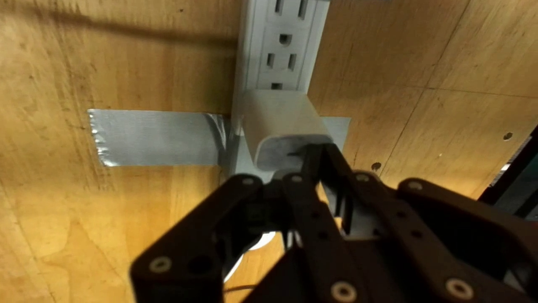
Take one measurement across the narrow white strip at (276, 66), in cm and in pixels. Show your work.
Real size ≈ 4.7 cm
Edge pixels: (236, 62), (312, 70)
Apparent size = √((312 − 236)² + (70 − 62)²) = 76 px
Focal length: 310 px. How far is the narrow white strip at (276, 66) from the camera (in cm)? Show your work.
Distance from the camera = focal length × real size ÷ apparent size = 310 × 4.7 ÷ 76 = 19.2 cm
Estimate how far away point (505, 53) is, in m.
0.241
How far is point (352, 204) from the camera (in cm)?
12.4
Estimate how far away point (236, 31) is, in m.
0.193
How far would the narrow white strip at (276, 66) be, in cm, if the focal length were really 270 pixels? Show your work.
Distance from the camera = focal length × real size ÷ apparent size = 270 × 4.7 ÷ 76 = 16.7 cm
